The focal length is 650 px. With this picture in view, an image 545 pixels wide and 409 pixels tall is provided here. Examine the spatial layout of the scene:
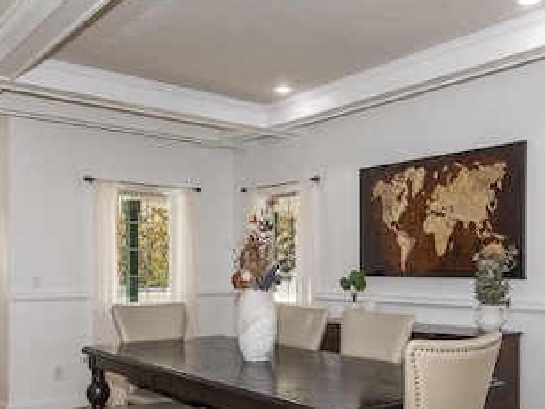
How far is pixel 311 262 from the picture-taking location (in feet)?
19.0

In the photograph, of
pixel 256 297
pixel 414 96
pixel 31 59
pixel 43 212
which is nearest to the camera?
pixel 256 297

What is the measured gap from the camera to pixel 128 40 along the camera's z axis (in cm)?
428

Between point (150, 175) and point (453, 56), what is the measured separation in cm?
333

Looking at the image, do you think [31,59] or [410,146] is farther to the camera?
[410,146]

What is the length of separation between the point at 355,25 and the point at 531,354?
91.5 inches

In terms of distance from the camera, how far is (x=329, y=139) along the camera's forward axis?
5765 mm

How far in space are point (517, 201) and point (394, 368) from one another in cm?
164

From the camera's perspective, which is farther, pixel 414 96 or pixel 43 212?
pixel 43 212

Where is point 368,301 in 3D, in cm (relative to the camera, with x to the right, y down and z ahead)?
(76, 77, 502)

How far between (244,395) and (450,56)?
2698 mm

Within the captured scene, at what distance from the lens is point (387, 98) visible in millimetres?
4835

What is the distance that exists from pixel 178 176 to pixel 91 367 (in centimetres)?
304

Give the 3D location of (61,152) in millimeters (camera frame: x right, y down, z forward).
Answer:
(-1858, -445, 5948)

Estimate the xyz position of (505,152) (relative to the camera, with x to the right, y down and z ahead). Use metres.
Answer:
(1.53, -0.34, 4.21)

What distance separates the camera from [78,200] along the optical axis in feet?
19.7

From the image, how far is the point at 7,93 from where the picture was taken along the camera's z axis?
209 inches

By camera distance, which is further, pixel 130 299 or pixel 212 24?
pixel 130 299

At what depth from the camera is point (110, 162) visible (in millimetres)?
6240

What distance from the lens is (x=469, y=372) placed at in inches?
91.1

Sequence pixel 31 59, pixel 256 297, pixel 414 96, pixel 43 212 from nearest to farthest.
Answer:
1. pixel 256 297
2. pixel 31 59
3. pixel 414 96
4. pixel 43 212

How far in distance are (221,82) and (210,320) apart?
2.69 m

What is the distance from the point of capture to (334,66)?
4.79 m
